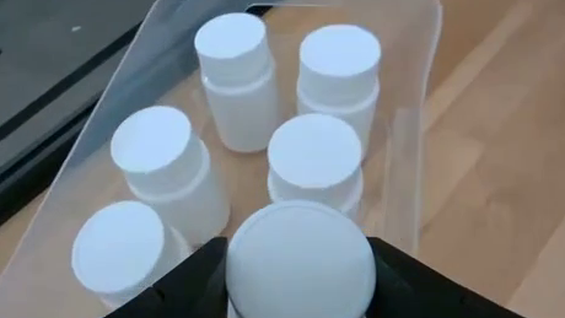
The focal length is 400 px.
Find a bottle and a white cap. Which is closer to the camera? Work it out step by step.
Bottle: pixel (231, 38), depth ≈ 18.6 cm
White cap: pixel (301, 270), depth ≈ 9.0 cm
Comparison: 9.0 < 18.6
Closer: white cap
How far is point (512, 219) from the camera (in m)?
0.199
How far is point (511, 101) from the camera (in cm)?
23.6
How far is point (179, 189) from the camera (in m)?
0.166
